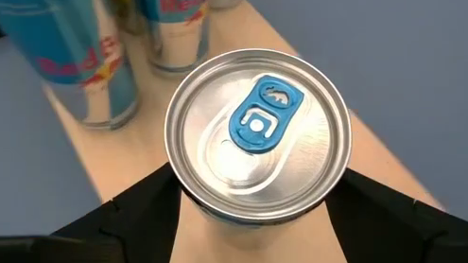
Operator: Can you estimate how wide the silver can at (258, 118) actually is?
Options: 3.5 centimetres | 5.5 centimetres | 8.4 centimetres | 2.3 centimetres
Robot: 5.5 centimetres
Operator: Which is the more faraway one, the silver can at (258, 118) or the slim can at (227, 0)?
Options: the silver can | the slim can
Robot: the slim can
